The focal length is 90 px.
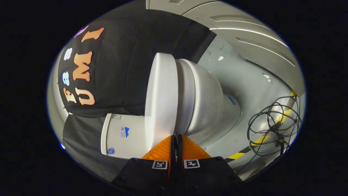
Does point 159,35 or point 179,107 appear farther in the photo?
point 159,35

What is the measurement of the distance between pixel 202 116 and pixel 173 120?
0.054 m

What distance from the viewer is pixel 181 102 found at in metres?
0.143

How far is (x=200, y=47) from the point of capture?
3.153 feet

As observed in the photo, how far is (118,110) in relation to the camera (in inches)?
49.27

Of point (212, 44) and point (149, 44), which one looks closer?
point (149, 44)

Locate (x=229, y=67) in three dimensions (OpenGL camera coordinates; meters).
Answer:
(0.494, 0.354, -0.657)

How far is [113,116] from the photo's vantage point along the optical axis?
0.511 meters

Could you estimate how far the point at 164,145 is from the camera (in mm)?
114

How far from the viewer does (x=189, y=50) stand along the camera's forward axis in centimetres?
95.9

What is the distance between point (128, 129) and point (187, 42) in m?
1.195

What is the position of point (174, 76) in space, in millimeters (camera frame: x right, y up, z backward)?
(-4, 46, -146)

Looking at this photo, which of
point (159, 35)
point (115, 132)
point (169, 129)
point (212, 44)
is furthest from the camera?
point (212, 44)

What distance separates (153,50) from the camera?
821mm

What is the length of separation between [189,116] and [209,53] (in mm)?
1106

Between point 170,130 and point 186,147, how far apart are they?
0.142 ft

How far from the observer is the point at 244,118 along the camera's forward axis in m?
0.465
